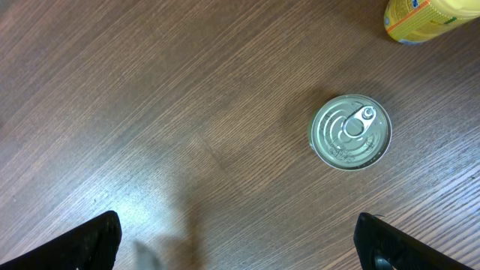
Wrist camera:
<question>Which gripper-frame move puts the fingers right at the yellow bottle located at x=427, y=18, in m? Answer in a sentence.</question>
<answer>The move that takes the tool tip to the yellow bottle located at x=427, y=18, in its own frame, is 0.150 m right, 0.076 m up and 0.142 m forward.</answer>
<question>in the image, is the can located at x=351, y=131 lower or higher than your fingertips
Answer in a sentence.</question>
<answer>The can located at x=351, y=131 is higher in the image.</answer>
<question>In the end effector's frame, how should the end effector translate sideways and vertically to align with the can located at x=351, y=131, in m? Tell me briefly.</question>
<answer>It's 0.112 m right and 0.026 m down.</answer>
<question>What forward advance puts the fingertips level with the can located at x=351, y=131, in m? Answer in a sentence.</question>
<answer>For the fingertips to be even with the can located at x=351, y=131, the arm must advance 0.149 m.</answer>
